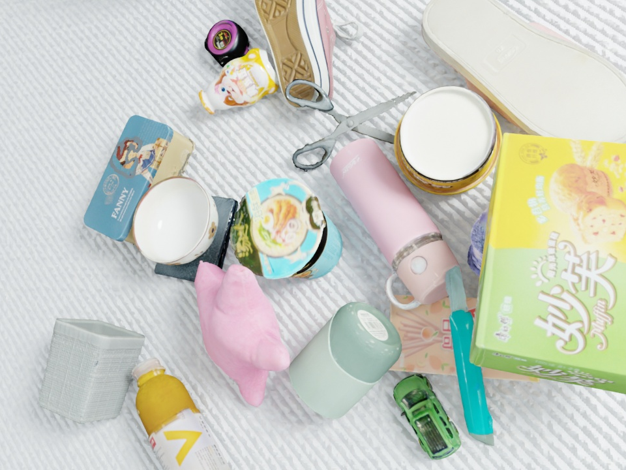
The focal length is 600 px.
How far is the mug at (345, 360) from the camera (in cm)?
65.6
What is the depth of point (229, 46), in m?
0.817
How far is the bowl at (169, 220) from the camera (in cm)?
76.5
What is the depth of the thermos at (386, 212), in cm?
67.3
